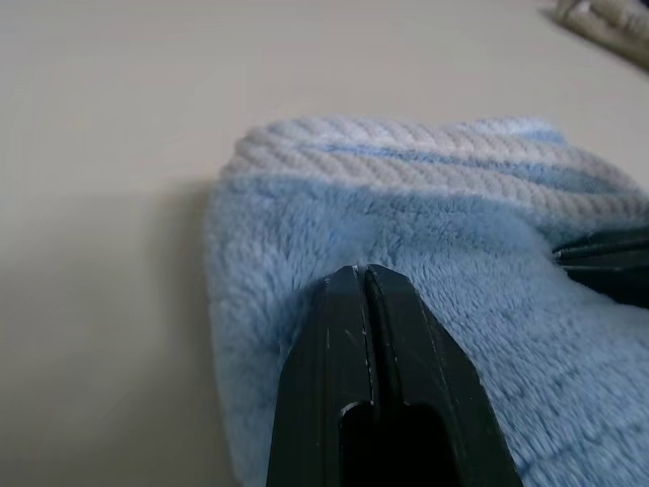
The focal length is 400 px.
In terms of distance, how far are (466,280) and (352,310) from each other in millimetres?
47

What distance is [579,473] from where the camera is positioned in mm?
68

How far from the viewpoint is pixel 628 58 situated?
1.468 feet

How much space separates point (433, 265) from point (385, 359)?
0.157 ft

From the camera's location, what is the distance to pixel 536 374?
8.3 centimetres

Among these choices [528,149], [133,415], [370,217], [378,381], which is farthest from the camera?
[528,149]

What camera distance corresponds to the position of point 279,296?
0.09 m

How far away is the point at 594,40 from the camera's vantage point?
45.5 cm

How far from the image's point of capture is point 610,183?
144mm

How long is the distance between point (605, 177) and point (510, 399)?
4.38 inches

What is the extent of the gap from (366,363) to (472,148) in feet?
0.30

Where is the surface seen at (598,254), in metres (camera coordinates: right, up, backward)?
(0.090, -0.003, -0.129)

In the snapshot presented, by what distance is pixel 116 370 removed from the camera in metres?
0.09

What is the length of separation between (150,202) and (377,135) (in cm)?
6.9

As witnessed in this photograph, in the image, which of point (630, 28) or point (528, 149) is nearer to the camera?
point (528, 149)

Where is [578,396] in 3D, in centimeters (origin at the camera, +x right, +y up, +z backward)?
(5.1, -3.0, -7.9)

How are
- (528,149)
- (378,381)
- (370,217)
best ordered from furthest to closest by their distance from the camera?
(528,149)
(370,217)
(378,381)

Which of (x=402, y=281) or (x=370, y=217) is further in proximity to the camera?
(x=370, y=217)

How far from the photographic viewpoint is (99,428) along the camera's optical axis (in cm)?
8.2

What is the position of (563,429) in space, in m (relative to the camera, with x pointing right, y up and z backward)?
(0.044, -0.034, -0.073)

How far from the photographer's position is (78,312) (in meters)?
0.10

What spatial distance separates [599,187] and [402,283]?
0.339ft

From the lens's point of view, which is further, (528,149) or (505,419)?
(528,149)
